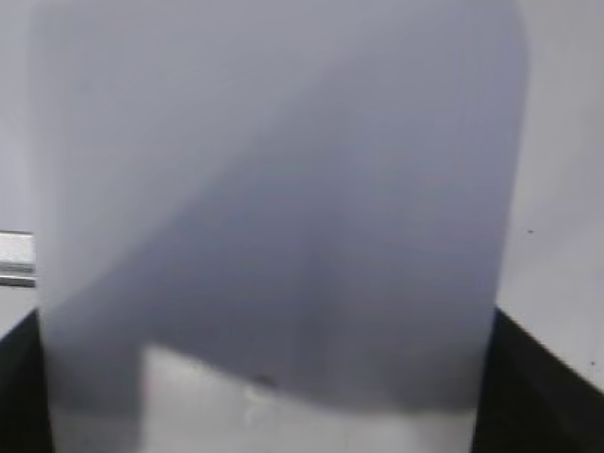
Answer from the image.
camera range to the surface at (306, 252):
96 mm.
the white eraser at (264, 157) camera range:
91 mm.
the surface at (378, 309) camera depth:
99 mm.
